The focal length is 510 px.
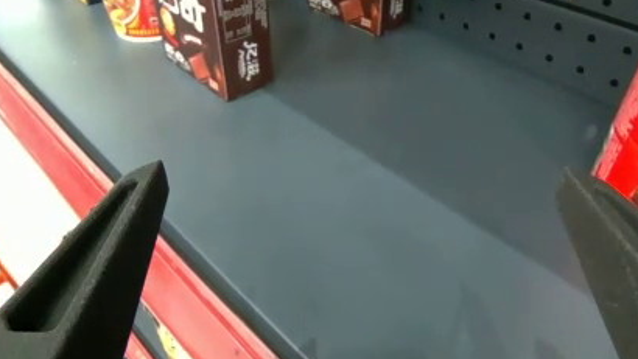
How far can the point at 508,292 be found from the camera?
27.0 cm

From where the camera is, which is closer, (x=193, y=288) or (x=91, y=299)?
(x=91, y=299)

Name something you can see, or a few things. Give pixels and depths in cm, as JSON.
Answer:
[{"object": "grey shelf board", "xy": [394, 258], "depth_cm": 29.0}]

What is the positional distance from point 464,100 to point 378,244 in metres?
0.166

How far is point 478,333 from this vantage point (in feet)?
0.828

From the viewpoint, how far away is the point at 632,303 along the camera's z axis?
92 mm

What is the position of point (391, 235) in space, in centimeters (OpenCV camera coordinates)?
(4.4, 3.4, 30.4)

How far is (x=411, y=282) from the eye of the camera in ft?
0.912

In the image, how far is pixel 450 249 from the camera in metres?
0.294

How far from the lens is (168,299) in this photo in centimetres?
30.6

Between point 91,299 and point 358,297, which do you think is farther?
point 358,297

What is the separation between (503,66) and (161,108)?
284mm

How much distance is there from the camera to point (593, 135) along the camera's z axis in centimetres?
36.0

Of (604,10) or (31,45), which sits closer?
(604,10)

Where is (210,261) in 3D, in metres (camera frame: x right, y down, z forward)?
(-0.061, 0.047, 0.290)

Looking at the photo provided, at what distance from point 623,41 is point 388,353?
273 mm

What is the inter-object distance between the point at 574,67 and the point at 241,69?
257mm

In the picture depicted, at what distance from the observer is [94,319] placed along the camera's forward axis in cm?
8.4
